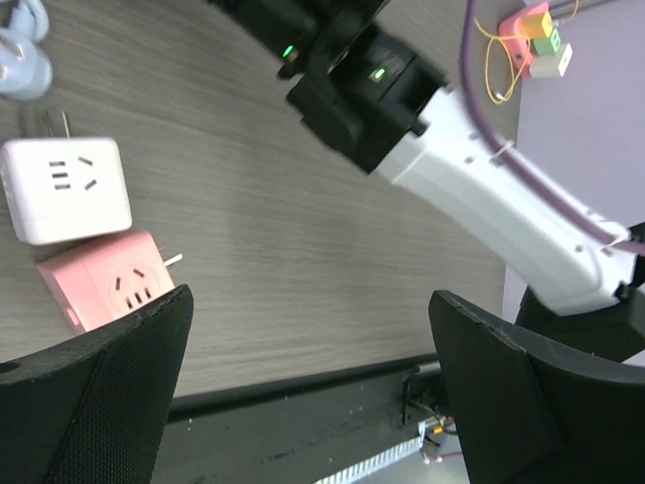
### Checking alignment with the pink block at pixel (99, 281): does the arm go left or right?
left

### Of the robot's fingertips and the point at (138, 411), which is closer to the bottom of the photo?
the point at (138, 411)

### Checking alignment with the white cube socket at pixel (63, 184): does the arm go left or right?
left

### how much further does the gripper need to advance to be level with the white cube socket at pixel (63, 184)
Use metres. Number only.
0.085

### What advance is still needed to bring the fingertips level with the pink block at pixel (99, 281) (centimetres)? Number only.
5.1

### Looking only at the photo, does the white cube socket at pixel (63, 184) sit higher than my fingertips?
yes

